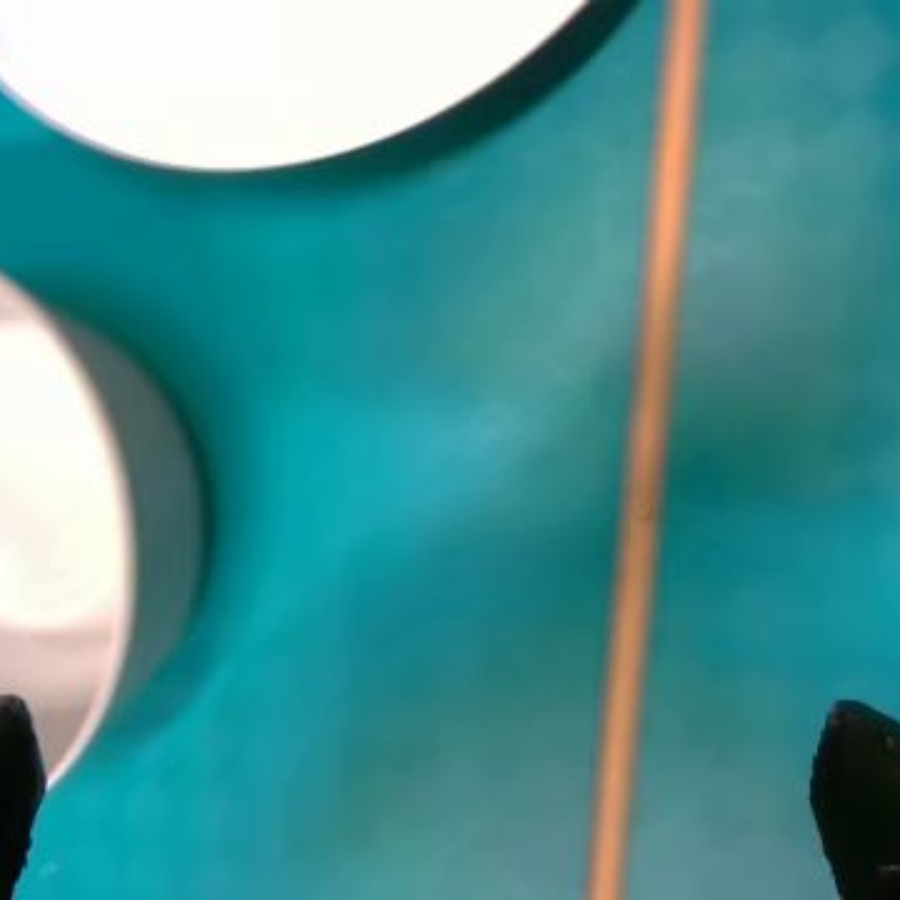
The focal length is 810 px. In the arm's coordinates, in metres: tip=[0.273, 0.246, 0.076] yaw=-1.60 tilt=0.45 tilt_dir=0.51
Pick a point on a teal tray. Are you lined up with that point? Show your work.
Teal tray: pixel (371, 303)
Where the gripper would land: (515, 594)
Gap right in the image: about -0.033 m
Gap up in the image: about 0.063 m
Image right, in the arm's axes = (cos(yaw), sin(yaw)) = (cos(-1.60), sin(-1.60)) = (-0.029, -1.000)
Image up, in the arm's axes = (-sin(yaw), cos(yaw)) = (1.000, -0.029)
Move = gap right * image right + gap up * image up = -0.033 * (-0.029, -1.000) + 0.063 * (1.000, -0.029) = (0.064, 0.031) m
Target = tip + move = (0.273, 0.246) + (0.064, 0.031) = (0.337, 0.277) m
Length of the move = sqrt(0.064^2 + 0.031^2) = 0.071 m
Lined up (within 0.02 m)? 0.071 >= 0.02, so no
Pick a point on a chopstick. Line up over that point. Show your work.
Chopstick: pixel (638, 603)
Where the gripper would land: (515, 594)
Gap right in the image: about 0.025 m
Gap up in the image: about 0.000 m
Image right, in the arm's axes = (cos(yaw), sin(yaw)) = (cos(-1.60), sin(-1.60)) = (-0.029, -1.000)
Image up, in the arm's axes = (-sin(yaw), cos(yaw)) = (1.000, -0.029)
Move = gap right * image right + gap up * image up = 0.025 * (-0.029, -1.000) + 0.000 * (1.000, -0.029) = (-0.001, -0.025) m
Target = tip + move = (0.273, 0.246) + (-0.001, -0.025) = (0.272, 0.221) m
Length of the move = sqrt((-0.001)^2 + (-0.025)^2) = 0.025 m
Lined up before the move (within 0.02 m)? 0.025 >= 0.02, so no
